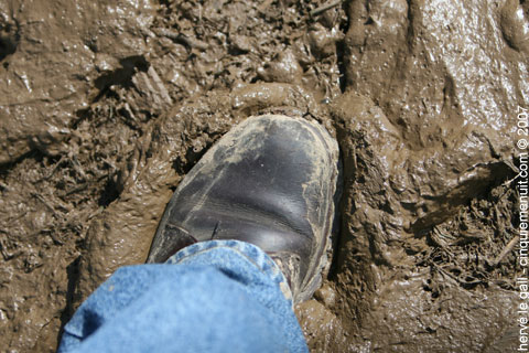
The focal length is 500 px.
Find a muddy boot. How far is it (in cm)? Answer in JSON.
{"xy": [260, 196], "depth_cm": 30.3}
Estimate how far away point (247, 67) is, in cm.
33.7
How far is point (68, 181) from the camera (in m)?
0.331
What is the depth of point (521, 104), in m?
0.306
